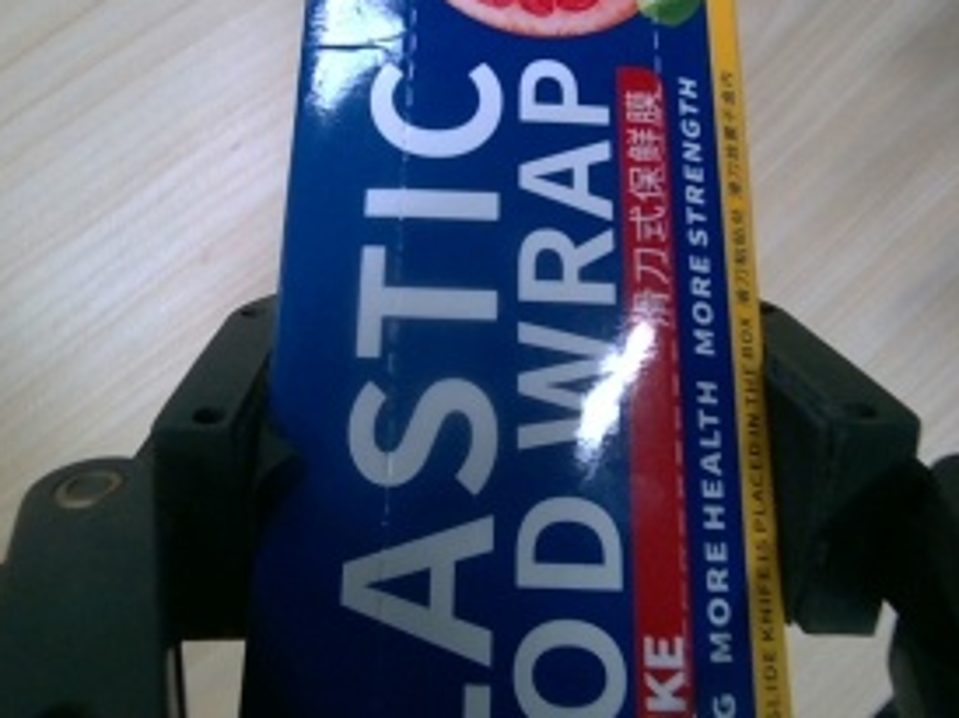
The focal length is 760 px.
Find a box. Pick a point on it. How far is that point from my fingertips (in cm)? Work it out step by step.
Where the fingertips would meet: pixel (492, 348), depth: about 11.4 cm
Box: pixel (509, 313), depth: about 8.4 cm
Forward = object depth - fingertip depth = 8.4 - 11.4 = -3.0 cm
Right of the fingertips: about -0.1 cm
Down from the fingertips: about -0.6 cm
Straight-line distance = sqrt(forward^2 + right^2 + down^2) = sqrt((-3.0)^2 + (-0.1)^2 + (-0.6)^2) = 3.1 cm
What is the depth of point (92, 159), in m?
0.234
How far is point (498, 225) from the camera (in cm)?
8.7
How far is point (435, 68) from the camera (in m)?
0.092
